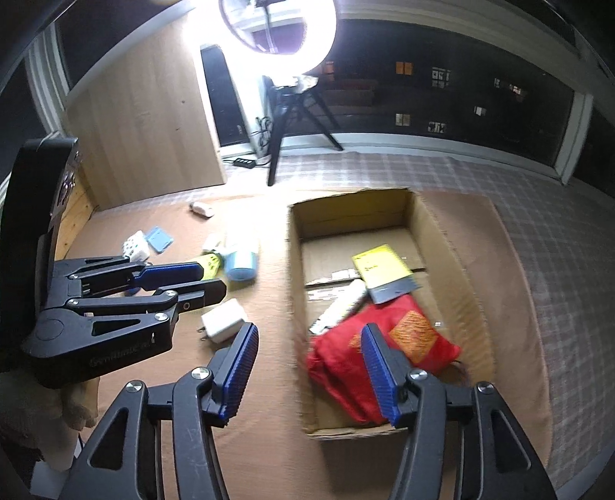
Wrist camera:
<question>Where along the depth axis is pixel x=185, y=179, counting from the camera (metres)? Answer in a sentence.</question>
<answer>It's roughly 0.477m from the lens.</answer>
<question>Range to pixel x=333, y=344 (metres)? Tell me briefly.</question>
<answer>About 0.192m.</answer>
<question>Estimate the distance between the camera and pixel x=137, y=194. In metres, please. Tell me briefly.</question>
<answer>0.517m from the camera.</answer>
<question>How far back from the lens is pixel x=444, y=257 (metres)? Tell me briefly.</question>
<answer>Around 0.232m.</answer>
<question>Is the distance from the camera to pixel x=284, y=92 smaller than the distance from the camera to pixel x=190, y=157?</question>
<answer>Yep.</answer>
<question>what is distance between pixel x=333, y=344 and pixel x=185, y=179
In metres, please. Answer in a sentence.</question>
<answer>I'd say 0.502m.</answer>
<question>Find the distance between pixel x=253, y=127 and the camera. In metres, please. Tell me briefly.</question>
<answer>Around 0.455m.</answer>
